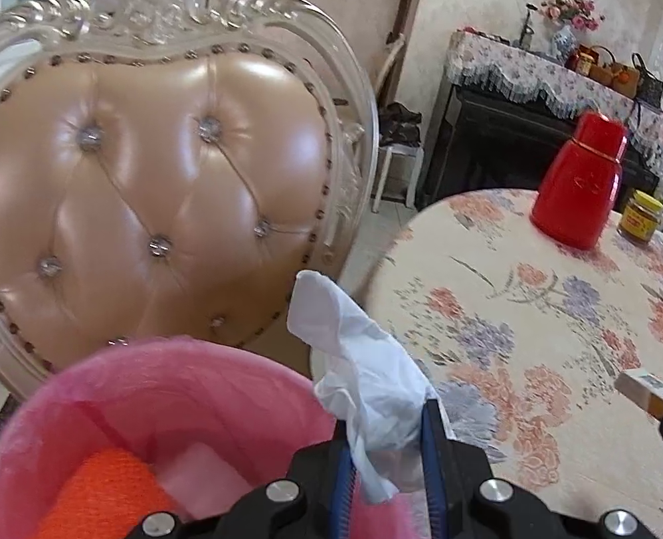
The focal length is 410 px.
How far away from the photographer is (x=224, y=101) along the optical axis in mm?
389

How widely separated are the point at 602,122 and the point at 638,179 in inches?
88.59

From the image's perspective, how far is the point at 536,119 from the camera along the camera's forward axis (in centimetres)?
208.0

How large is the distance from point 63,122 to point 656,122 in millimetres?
3095

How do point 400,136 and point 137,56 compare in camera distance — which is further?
point 400,136

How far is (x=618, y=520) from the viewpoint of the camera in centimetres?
5.4

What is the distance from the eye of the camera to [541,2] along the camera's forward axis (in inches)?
79.83

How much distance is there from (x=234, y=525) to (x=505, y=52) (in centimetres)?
253.3

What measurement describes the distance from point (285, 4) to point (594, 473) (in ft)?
1.817

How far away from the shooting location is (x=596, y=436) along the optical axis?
0.890ft

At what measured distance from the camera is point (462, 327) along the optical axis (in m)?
0.375

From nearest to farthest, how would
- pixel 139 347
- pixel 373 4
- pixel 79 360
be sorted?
1. pixel 139 347
2. pixel 79 360
3. pixel 373 4

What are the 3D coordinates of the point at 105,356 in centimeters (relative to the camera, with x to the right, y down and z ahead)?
(-14.6, 5.0, 23.0)

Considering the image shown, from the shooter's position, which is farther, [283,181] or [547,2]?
[547,2]

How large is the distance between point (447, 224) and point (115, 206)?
44.0cm

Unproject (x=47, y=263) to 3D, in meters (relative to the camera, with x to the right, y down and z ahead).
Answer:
(-0.283, -0.014, 0.336)

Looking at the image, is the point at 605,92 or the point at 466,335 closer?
the point at 466,335

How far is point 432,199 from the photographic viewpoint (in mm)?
2429

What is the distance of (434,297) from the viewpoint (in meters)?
0.413

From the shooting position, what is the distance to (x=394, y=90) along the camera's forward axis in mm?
2525

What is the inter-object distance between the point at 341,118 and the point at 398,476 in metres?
0.446

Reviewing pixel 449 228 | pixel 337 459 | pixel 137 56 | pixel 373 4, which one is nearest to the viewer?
pixel 337 459

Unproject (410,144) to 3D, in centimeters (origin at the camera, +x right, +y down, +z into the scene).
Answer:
(44.8, -74.4, 231.5)
